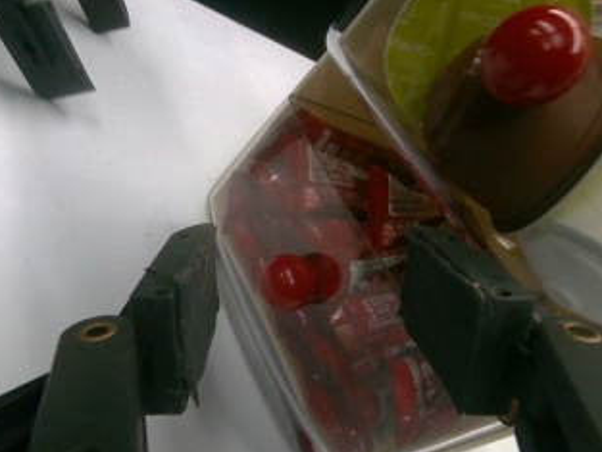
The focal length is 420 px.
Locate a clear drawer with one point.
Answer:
(347, 362)

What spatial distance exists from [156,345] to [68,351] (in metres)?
0.015

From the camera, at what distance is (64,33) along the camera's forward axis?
0.162 metres

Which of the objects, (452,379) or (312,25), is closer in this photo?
(452,379)

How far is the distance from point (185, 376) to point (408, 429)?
8.1cm

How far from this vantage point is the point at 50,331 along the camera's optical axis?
0.125m

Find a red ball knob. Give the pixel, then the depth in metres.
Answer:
(533, 54), 0.077 metres

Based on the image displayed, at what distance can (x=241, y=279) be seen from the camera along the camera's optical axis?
0.542 ft

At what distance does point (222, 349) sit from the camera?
0.165 meters

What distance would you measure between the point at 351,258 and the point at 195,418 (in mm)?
76

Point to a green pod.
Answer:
(443, 33)

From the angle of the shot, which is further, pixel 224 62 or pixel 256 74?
pixel 256 74

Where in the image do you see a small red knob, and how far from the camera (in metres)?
[295,279], 0.126 metres

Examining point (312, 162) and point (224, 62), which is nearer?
point (312, 162)

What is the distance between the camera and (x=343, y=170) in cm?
14.1

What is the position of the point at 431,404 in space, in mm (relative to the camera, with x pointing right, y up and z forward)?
(31, -42, 101)

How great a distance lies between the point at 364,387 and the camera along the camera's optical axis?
0.134m

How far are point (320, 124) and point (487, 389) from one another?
10.0 centimetres

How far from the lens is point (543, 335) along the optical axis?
6.7 cm

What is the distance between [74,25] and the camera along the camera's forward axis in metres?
0.232

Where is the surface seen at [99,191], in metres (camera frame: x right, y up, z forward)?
(-0.086, 0.015, 0.172)
